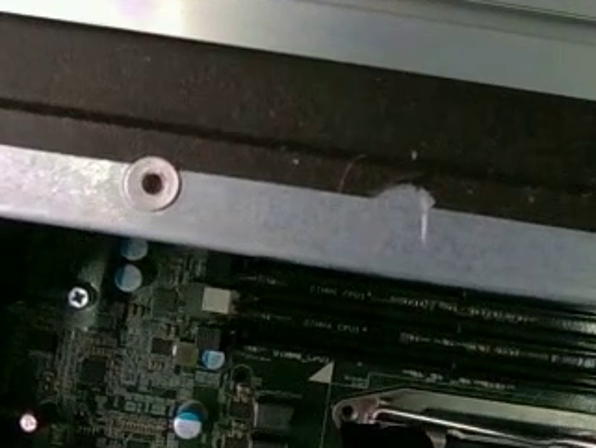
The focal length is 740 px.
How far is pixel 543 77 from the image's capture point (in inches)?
9.11

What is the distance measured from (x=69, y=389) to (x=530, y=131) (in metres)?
0.187

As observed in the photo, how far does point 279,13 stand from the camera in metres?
0.235

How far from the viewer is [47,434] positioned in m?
0.221

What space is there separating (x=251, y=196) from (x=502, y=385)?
0.168 meters

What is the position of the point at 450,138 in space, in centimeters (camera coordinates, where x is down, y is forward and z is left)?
(-0.8, 6.5, -1.4)

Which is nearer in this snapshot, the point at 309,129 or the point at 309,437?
the point at 309,129

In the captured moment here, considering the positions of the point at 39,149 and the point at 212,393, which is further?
the point at 212,393

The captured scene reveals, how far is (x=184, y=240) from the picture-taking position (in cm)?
6.8

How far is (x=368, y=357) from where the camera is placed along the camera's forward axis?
8.53 inches

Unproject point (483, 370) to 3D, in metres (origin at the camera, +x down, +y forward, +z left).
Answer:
(0.042, 0.215, -0.054)

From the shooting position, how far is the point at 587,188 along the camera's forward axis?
0.066m

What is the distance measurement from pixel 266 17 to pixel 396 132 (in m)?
0.181

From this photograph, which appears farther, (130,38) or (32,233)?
(32,233)

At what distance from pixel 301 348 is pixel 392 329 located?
0.027 m

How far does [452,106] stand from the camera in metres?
0.065

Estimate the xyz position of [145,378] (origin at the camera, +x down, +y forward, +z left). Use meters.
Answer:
(0.044, 0.220, 0.044)

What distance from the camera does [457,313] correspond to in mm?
214

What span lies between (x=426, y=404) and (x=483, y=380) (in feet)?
0.059

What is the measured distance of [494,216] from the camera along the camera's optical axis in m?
0.067
